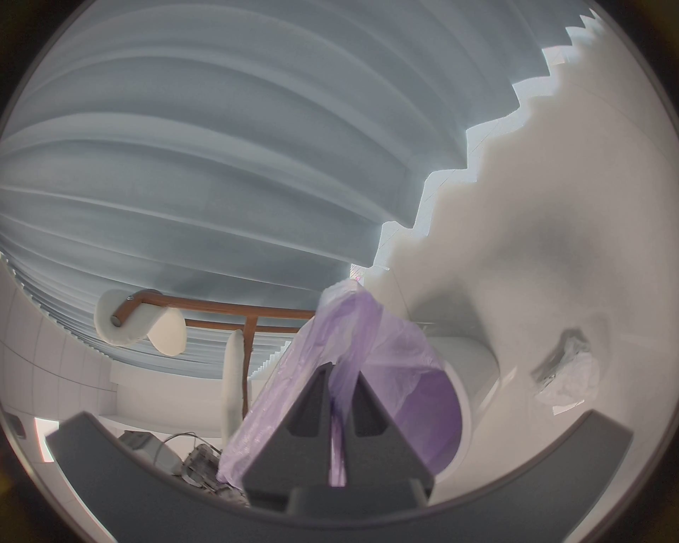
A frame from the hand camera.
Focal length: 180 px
From the viewpoint, the point at (247, 270) is farther than the point at (361, 136) by approximately 0.188 m.
The point at (179, 184) is at a depth of 0.308 m.
The distance from the camera to the point at (223, 185) is 0.358 m.
Ranking the point at (420, 200) and the point at (337, 150) by depth, the farther comes out as the point at (420, 200).
